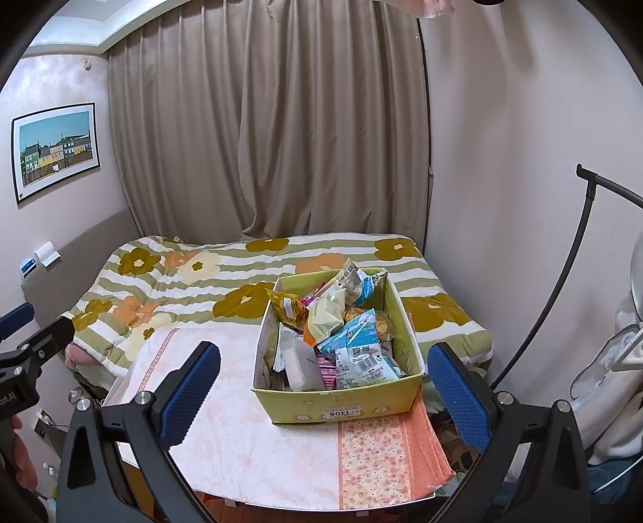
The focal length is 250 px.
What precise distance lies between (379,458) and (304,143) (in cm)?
153.4

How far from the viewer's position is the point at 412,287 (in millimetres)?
990

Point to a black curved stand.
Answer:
[563, 278]

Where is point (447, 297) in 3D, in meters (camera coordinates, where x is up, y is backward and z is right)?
(-0.091, -0.871, 0.491)

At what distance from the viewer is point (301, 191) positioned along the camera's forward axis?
5.025 feet

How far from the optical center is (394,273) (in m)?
1.098

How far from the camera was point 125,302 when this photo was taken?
36.82 inches

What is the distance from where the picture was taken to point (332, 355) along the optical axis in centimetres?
38.9

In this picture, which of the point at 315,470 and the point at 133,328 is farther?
the point at 133,328

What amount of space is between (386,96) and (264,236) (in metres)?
1.219

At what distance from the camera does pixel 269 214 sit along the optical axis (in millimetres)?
1579

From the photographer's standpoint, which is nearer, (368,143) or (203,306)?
(203,306)

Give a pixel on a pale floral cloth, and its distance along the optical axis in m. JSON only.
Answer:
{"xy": [249, 435], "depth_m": 0.363}

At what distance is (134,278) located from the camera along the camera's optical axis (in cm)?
111.5

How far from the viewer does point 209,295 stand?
107.3 centimetres

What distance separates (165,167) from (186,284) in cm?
97.0

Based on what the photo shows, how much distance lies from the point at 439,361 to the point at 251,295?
1.021 m

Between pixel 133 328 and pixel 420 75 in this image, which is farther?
pixel 420 75

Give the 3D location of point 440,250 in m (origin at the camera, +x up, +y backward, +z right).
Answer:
(0.145, -1.333, 0.697)

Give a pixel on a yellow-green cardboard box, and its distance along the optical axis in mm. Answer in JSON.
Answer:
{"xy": [342, 404], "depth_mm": 332}
